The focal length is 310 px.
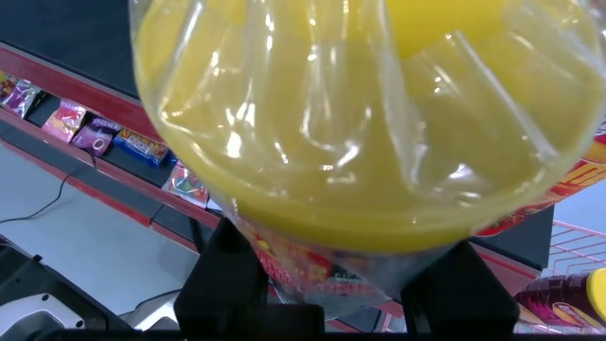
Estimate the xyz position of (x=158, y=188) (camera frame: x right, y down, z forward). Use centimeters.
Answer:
(-35.1, 4.0, 77.2)

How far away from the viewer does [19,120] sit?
0.909 m

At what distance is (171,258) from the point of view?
119.1cm

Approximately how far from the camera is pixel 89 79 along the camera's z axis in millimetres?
385

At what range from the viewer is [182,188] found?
2.471ft

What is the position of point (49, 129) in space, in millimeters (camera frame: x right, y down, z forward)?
(-699, -120, 867)

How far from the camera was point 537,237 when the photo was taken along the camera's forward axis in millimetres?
266

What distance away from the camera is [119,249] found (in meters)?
1.228

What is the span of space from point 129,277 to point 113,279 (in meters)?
0.064

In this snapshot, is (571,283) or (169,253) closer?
(571,283)

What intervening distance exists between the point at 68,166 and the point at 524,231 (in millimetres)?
1566

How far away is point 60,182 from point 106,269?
474 millimetres

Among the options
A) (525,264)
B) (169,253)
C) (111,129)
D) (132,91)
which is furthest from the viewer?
(169,253)

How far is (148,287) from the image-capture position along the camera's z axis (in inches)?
45.72

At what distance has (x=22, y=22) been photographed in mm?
445

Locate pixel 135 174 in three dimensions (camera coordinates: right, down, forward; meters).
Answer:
(-0.418, 0.007, 0.792)

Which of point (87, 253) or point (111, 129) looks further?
point (87, 253)

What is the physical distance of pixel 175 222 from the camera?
3.825ft

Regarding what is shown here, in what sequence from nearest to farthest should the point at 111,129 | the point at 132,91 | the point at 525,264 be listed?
the point at 525,264 → the point at 132,91 → the point at 111,129

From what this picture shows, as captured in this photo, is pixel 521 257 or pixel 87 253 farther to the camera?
pixel 87 253

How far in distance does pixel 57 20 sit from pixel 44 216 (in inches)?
47.26

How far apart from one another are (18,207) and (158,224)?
69.3 cm

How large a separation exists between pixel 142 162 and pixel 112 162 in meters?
0.087
